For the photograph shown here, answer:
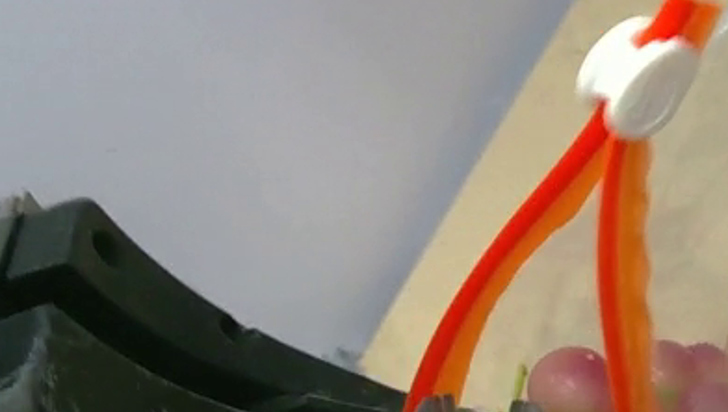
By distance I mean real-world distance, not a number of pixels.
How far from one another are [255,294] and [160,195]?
0.101 metres

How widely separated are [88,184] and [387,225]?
0.675ft

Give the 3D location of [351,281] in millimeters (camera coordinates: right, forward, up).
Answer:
(-7, 624, -57)

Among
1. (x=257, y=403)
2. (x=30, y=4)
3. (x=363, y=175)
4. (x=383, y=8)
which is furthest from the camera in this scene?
(x=363, y=175)

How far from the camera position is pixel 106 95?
1.700 feet

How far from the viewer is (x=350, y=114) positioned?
57.2cm

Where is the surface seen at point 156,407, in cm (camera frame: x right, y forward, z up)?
(-3.5, 14.5, -3.5)

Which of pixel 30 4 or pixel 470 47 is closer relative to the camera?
pixel 30 4

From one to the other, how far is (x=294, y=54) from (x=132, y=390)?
42.3 centimetres

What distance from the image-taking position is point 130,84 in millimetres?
520

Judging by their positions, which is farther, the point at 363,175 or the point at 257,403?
the point at 363,175

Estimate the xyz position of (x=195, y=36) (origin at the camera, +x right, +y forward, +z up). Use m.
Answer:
(-0.100, 0.520, 0.104)

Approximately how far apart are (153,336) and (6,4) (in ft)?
1.271

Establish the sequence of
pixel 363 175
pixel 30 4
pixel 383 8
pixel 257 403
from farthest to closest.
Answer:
pixel 363 175 > pixel 383 8 > pixel 30 4 > pixel 257 403

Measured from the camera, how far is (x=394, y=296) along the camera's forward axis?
640mm

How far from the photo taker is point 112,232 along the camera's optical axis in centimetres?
16.4

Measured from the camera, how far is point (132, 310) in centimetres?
15.4

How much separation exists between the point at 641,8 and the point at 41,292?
1.479 feet

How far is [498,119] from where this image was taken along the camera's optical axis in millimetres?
609

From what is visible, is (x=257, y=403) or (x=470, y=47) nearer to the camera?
(x=257, y=403)

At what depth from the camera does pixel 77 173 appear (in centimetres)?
53.1

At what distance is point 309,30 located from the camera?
54.1cm

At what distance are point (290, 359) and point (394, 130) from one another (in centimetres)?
42.2
